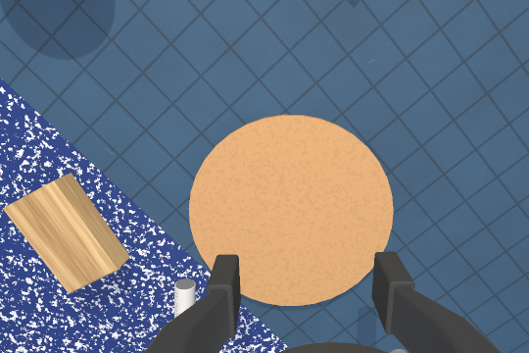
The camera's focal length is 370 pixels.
> Which is nearer the gripper, the block @ [68, 233] or the coaster @ [292, 208]?
[a] the block
[b] the coaster
b
> Which direction and how far sideways to align the fingertips with the spot at [120, 240]?
[a] 3.7in to the left
[b] 3.7in to the right
a
> how far do I still have to push forward to be even with the spot at [120, 240]
[a] 2.9in
[b] 1.5in
b
